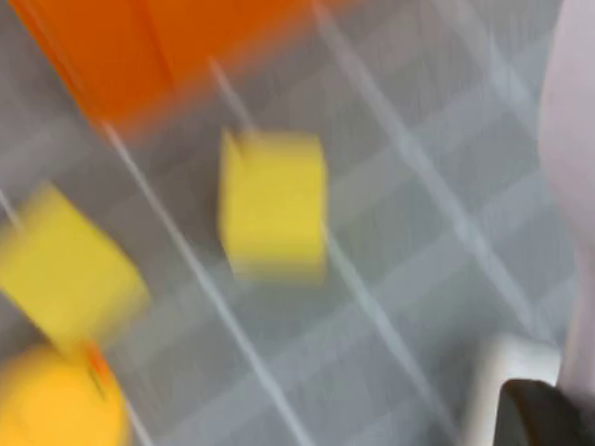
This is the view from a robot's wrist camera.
- Find the real distance, not the image one, between the yellow blocks at 271,203 and the spot at 414,400. I need it in inches.
= 3.7
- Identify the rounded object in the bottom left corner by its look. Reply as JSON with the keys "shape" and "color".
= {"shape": "rounded", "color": "yellow-orange"}
- What is the Euclidean distance between the spot at 235,332 and the spot at 550,311 in inches?
= 5.0
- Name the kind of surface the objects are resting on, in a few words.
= Grey surface with pale lines
- Depth estimate for the spot at 389,422, please. I need it in inches.
= 11.3
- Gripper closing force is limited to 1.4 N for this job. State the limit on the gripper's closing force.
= The gripper's closing force is limited to 1.4 N.
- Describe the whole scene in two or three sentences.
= The view is blurred and looks at a grey surface crossed by pale lines. Two yellow blocks and a rounded yellow-orange object sit on the left and in the middle, with a bright orange object at the top. A smooth pale pinkish shape fills part of the right edge, with white and black items near the bottom right.
